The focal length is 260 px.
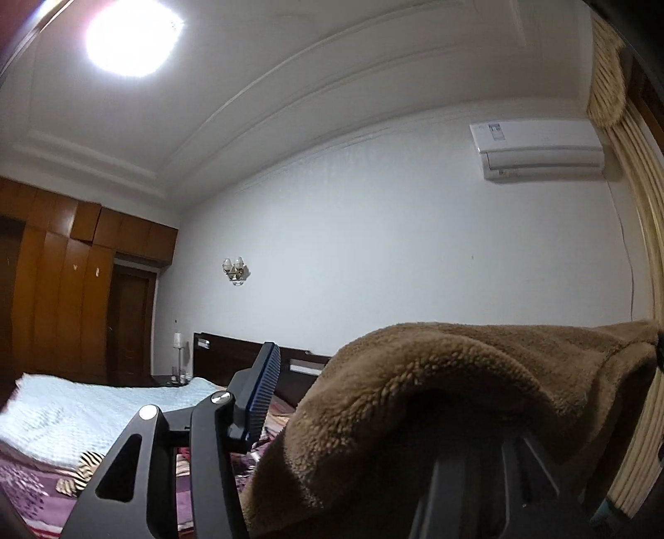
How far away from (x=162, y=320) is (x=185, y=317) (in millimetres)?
854

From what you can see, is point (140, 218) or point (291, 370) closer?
point (291, 370)

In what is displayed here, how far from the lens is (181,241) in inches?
122.49

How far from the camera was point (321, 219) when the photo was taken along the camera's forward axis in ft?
5.699

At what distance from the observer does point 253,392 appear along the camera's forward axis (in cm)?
8.2

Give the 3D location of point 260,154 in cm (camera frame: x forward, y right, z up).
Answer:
(208.3, -60.0, 117.5)

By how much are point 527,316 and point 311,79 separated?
6.252 ft

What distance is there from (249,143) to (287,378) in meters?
1.958

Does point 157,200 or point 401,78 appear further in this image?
point 157,200

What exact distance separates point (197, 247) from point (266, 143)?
5.008 feet

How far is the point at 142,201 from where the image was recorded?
264.5cm

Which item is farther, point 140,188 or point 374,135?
point 140,188

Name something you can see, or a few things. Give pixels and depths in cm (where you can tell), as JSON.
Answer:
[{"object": "brown fleece garment", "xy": [457, 382]}, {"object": "dark headboard", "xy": [224, 357], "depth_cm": 205.6}, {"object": "bed", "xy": [83, 415]}]

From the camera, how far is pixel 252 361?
1839mm

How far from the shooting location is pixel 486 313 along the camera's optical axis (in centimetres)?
105.7

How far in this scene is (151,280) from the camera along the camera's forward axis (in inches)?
132.96

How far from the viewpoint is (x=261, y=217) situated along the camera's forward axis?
6.991 ft

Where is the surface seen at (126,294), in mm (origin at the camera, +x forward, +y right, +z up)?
(3001, -3038, -216)
